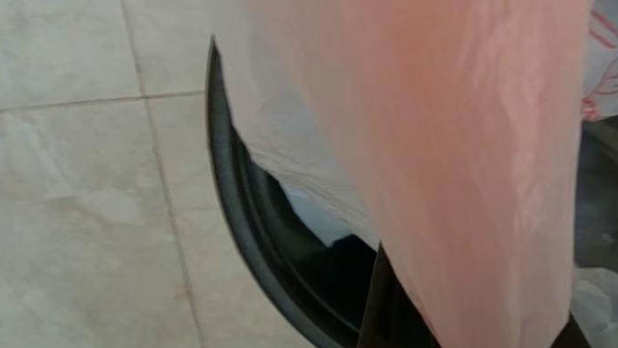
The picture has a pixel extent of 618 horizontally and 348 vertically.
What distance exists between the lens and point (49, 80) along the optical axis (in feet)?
1.54

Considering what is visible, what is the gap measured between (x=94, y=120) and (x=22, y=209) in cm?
9.9

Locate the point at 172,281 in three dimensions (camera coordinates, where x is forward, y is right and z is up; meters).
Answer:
(0.530, -0.117, -0.095)

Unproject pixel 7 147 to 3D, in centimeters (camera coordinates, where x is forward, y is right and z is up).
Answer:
(48.6, -22.9, 2.0)

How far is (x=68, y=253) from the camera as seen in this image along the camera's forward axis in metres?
0.52

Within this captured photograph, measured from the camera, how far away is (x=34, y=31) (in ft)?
1.50

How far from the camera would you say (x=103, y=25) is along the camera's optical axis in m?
0.45

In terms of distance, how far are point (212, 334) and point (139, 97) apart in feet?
0.74

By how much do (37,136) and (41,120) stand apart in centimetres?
1.3

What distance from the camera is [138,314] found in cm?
54.2

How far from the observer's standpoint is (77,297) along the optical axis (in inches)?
21.10

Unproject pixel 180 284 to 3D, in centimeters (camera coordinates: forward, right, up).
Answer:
(53.0, -11.1, -9.8)

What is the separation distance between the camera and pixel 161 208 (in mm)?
504

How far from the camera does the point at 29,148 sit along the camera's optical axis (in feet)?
1.60

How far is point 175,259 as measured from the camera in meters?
0.52
